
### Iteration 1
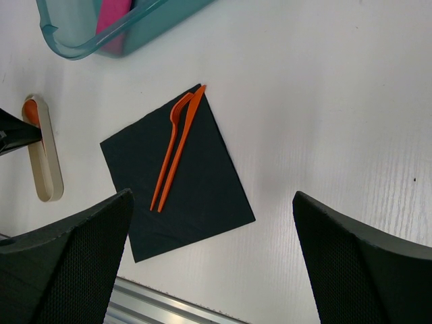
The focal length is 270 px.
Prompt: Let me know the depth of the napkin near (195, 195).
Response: 14.1 inches

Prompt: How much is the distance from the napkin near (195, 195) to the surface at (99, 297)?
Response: 9.9 inches


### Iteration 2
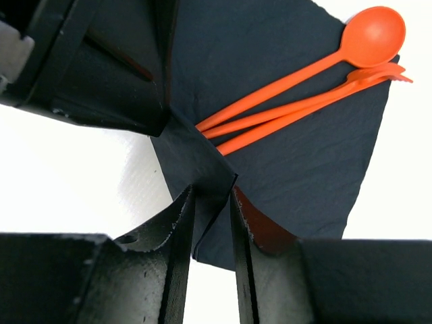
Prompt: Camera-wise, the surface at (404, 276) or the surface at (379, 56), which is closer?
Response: the surface at (404, 276)

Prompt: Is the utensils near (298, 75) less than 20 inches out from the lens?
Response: yep


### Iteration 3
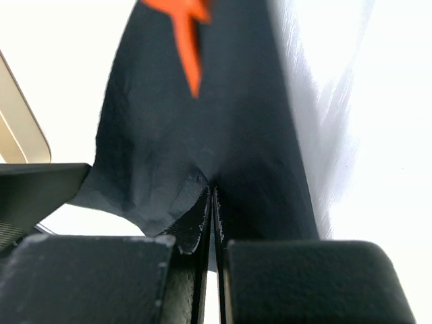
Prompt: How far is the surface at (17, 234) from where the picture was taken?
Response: 6.1 inches

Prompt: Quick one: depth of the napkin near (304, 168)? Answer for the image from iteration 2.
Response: 7.6 inches

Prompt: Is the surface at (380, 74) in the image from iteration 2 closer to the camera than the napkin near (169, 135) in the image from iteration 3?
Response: nope

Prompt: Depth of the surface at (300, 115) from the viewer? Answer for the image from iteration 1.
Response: 12.1 inches

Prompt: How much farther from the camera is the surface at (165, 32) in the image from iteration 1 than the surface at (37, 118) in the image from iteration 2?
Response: 9.0 inches

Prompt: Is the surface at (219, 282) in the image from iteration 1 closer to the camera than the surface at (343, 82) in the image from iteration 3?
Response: nope

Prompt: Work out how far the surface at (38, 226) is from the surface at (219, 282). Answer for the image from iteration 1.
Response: 14.8 inches

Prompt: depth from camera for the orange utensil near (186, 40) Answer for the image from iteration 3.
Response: 4.5 inches

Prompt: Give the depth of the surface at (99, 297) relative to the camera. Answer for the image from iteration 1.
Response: 4.2 inches

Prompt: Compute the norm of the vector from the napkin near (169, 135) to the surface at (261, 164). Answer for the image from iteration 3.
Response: 2.1 inches

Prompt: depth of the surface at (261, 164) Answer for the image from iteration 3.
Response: 4.9 inches

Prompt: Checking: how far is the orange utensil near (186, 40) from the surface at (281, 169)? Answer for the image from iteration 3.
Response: 2.8 inches

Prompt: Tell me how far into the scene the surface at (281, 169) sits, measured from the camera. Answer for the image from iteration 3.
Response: 4.7 inches

